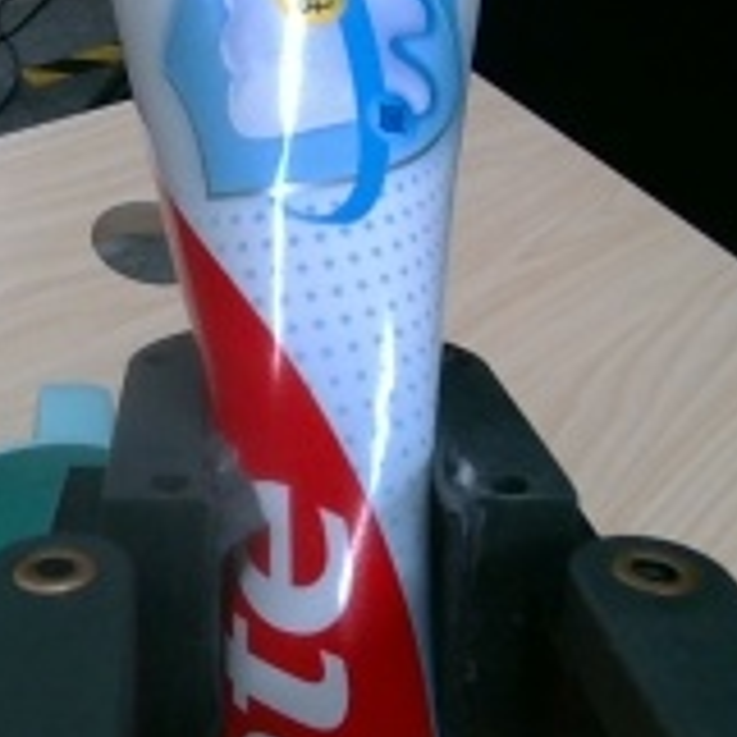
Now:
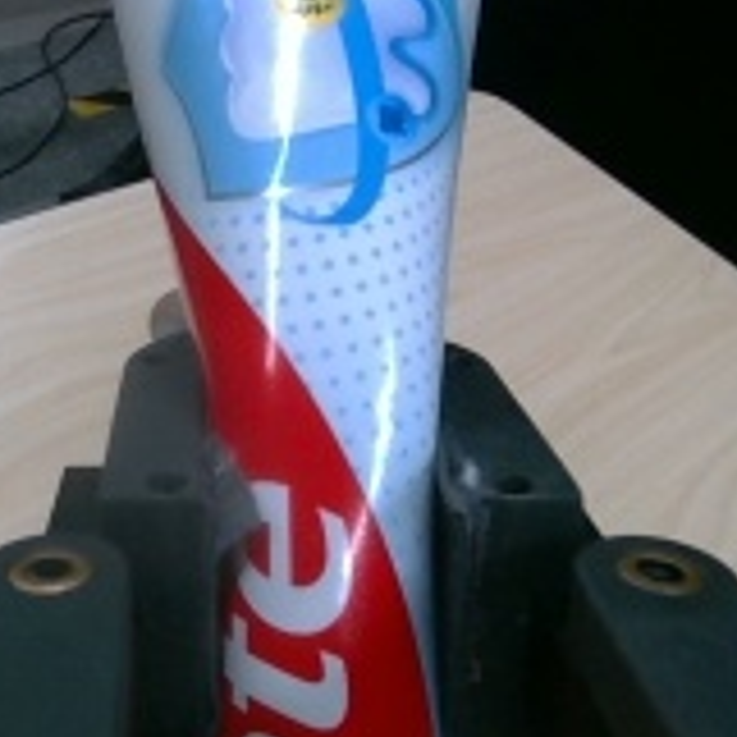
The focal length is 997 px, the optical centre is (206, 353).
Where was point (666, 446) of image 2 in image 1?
[565, 340]
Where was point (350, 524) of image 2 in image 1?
moved
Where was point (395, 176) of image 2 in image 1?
moved
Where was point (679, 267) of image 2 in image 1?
[585, 188]
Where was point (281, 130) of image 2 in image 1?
moved
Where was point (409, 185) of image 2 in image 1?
moved
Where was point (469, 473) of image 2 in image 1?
on the gripper
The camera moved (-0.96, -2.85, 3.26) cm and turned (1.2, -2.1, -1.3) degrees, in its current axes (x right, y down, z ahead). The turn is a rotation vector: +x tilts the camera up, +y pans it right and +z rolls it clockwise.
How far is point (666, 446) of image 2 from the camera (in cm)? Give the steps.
In image 1: (565, 340)
Lens distortion: small
Corrected for the turn = (565, 340) rotated by (-1.2, 2.1, 1.3) degrees = (607, 370)
Shift in y = 370 - 446 = -76 px
Pixels from centre = 370 - 353 = 17 px
Depth = (focal length * move down - pixels from centre * move ahead) / shift = (997 * (-2.85) - 17 * 3.26) / (-76) = (-2841.45 - 55.42) / (-76) = -2896.87 / (-76) = 38.1 cm
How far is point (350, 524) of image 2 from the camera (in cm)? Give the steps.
In image 1: it moved, so can't triangulate
Estimated depth: about 8.3 cm
